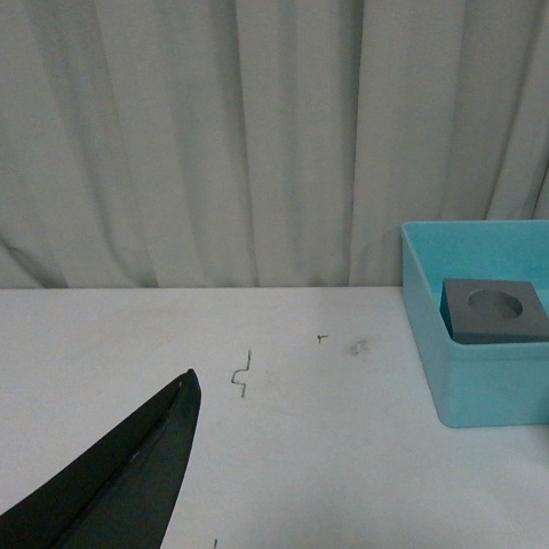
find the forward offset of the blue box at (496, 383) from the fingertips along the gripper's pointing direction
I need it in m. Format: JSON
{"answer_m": 0.206}
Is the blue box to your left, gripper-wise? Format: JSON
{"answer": false}
